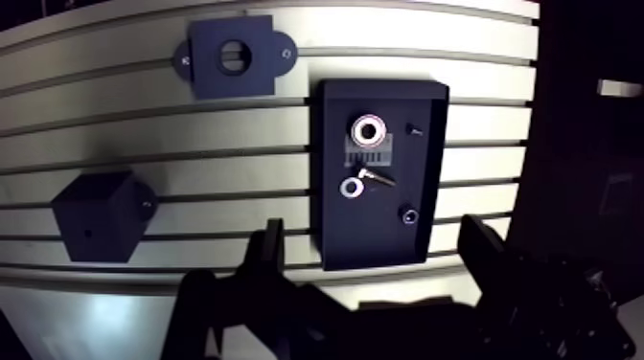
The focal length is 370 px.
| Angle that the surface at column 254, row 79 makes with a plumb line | 89° |
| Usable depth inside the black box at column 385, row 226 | 2.4 centimetres |
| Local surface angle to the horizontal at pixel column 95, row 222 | 1° |
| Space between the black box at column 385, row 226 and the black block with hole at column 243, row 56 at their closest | 3.2 centimetres |
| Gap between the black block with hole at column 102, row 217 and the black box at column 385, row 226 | 17.4 centimetres |
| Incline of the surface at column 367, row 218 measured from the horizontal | 1° |
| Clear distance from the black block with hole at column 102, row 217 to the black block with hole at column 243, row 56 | 11.4 centimetres |
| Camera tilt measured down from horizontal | 65° |
